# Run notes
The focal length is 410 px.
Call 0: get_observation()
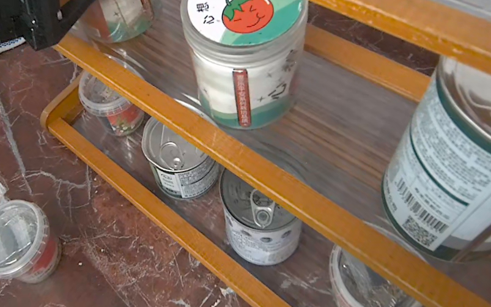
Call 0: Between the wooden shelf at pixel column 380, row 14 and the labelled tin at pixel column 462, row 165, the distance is 0.073 m.
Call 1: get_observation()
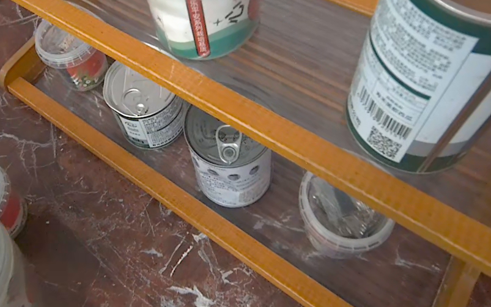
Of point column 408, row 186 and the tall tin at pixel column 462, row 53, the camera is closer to the tall tin at pixel column 462, row 53.
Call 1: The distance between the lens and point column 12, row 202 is 0.374 m.
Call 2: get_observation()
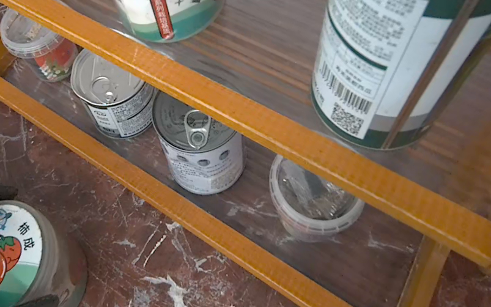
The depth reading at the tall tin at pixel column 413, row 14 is 0.156 m.
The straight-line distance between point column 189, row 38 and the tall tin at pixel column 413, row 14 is 0.165 m.
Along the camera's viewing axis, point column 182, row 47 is 0.281 m out.
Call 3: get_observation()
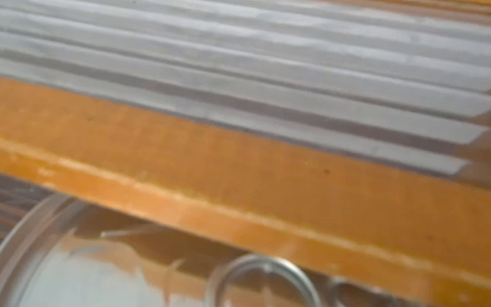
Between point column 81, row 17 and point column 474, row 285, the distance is 0.110 m.
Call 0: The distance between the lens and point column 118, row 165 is 0.461 m.
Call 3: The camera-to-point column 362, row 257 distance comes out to 0.070 m.
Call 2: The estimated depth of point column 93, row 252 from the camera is 0.381 m.
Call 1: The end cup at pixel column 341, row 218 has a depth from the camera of 0.327 m.
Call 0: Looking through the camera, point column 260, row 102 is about 0.295 m away.
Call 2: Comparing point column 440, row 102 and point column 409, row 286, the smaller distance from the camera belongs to point column 440, row 102.
